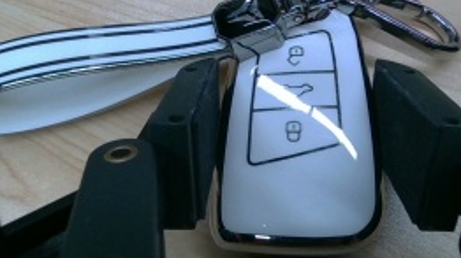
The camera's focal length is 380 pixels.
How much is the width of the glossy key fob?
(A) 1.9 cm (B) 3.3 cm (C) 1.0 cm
(B)
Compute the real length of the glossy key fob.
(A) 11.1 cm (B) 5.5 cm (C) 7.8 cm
(B)
